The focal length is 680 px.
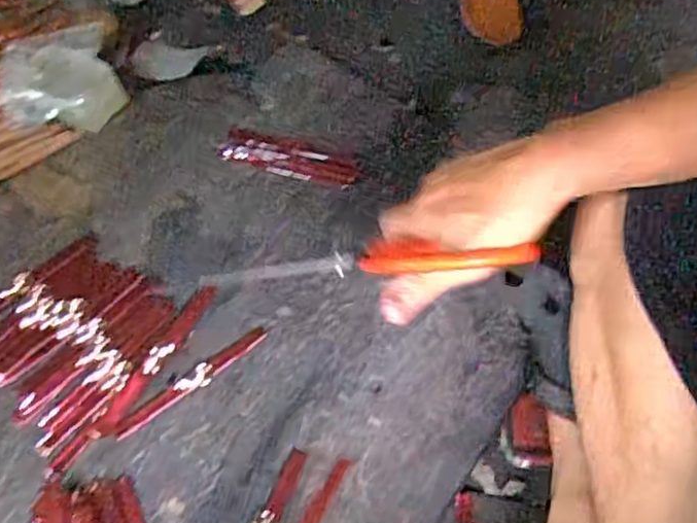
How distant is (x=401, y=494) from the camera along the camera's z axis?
1.740 ft

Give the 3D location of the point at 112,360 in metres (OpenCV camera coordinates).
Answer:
(-0.198, 0.083, 0.577)

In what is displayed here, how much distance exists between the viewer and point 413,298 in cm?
39.8

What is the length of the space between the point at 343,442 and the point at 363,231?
0.625ft

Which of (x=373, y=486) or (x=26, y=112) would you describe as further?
(x=26, y=112)

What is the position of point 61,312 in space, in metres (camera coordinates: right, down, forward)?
(-0.251, 0.044, 0.599)

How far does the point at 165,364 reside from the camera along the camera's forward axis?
0.57 meters

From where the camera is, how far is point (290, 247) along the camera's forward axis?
2.060ft

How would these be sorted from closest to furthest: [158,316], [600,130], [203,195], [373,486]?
[600,130] → [373,486] → [158,316] → [203,195]

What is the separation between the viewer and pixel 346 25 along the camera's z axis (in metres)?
0.75

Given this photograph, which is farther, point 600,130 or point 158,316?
point 158,316

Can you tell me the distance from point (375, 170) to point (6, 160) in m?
0.39

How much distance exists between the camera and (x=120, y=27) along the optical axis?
810mm

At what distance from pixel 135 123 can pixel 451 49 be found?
0.36 m

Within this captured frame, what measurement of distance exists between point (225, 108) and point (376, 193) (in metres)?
0.20

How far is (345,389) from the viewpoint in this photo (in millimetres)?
565

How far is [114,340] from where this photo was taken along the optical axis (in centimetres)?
58.4

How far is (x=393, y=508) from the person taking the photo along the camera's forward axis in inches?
20.71

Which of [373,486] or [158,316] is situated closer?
[373,486]

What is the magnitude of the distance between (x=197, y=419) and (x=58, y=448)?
10.9 cm

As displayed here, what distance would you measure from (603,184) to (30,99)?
23.63 inches

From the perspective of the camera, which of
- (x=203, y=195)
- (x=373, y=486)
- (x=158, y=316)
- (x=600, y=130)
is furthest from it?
(x=203, y=195)

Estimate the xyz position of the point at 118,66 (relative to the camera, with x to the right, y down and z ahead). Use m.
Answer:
(-0.256, -0.218, 0.752)
